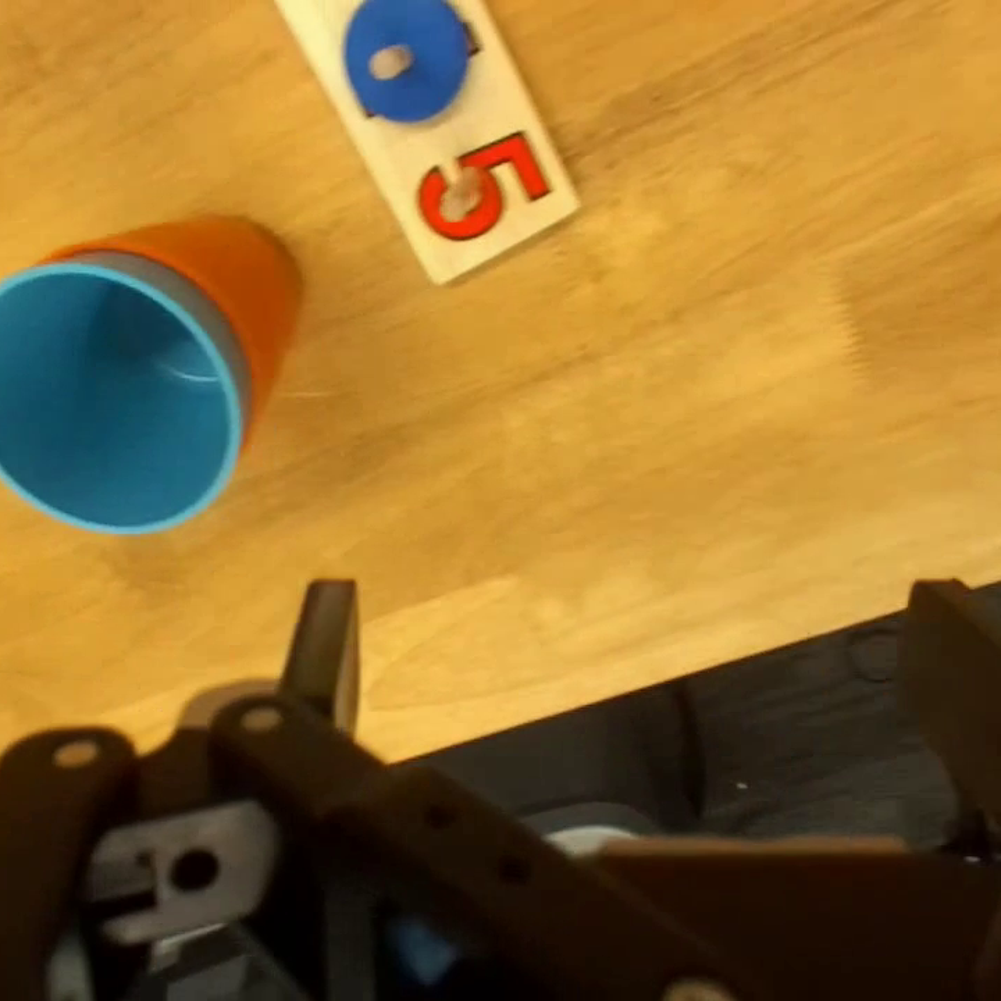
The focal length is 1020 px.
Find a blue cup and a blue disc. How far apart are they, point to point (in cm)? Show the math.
Blue cup: pixel (102, 366), depth ≈ 33.1 cm
Blue disc: pixel (430, 43), depth ≈ 30.1 cm
Offset across the image ≈ 14.0 cm
Depth offset = 33.1 - 30.1 = 3.0 cm
Total distance = sqrt(offset across the image^2 + depth offset^2) = sqrt(14.0^2 + 3.0^2) = 14.3 cm
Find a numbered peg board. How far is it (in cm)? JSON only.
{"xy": [485, 134], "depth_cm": 31.9}
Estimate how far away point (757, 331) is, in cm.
35.0
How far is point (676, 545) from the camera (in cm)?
39.0
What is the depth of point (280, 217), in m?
0.35
